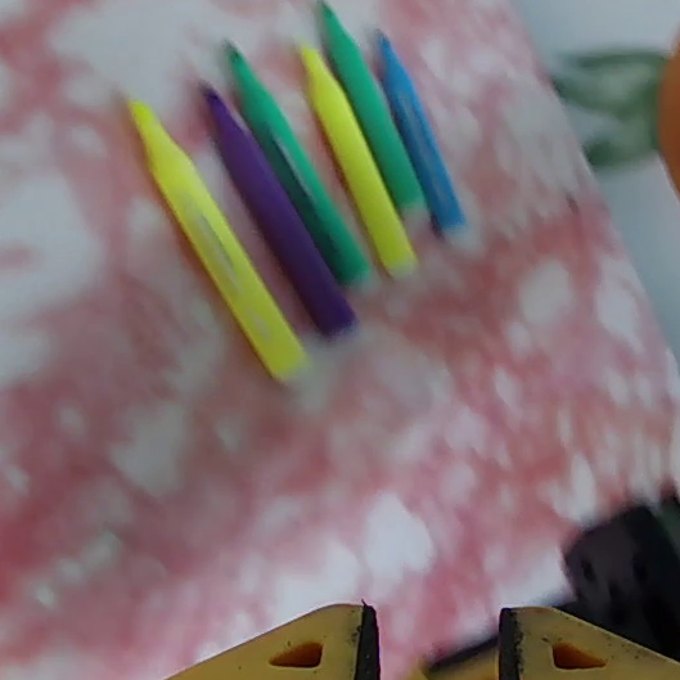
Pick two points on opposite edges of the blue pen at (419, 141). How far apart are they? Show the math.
Physical span ≈ 11.6 cm
Endpoints: (379, 35), (454, 232)
Span in the image = √((454 − 379)² + (232 − 35)²) = 211 px
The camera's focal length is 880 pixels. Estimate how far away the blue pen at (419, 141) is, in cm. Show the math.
Distance from the camera = focal length × physical span ÷ span in the image = 880 × 11.6 ÷ 211 = 48.4 cm
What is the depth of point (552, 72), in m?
0.737
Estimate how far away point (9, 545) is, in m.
0.216
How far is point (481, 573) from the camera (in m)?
0.402
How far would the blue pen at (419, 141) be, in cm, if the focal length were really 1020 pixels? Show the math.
Distance from the camera = focal length × physical span ÷ span in the image = 1020 × 11.6 ÷ 211 = 56.1 cm
